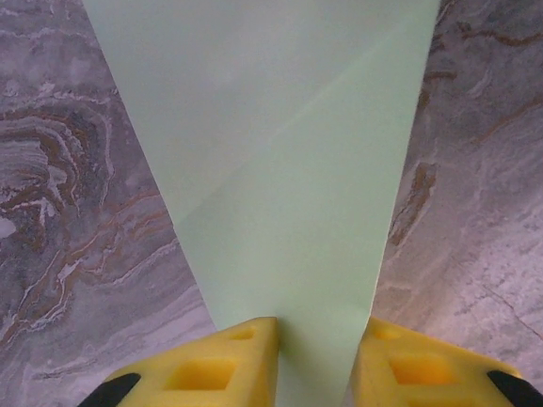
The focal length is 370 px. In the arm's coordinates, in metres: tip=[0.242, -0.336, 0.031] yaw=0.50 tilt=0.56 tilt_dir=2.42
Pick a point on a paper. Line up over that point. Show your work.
Paper: pixel (268, 86)
Going straight down, the gripper lands at: (318, 326)
Gap right in the picture ≈ -0.014 m
Gap up in the picture ≈ 0.069 m
Picture right, in the arm's axes = (cos(yaw), sin(yaw)) = (cos(0.50), sin(0.50)) = (0.878, 0.479)
Picture up, in the arm's axes = (-sin(yaw), cos(yaw)) = (-0.479, 0.878)
Move = gap right * picture right + gap up * picture up = -0.014 * (0.878, 0.479) + 0.069 * (-0.479, 0.878) = (-0.045, 0.054) m
Goal = tip + move = (0.242, -0.336) + (-0.045, 0.054) = (0.197, -0.282) m
Distance to move = sqrt((-0.045)^2 + 0.054^2) = 0.070 m
Lined up before moving (within 0.02 m)? 0.070 >= 0.02, so no
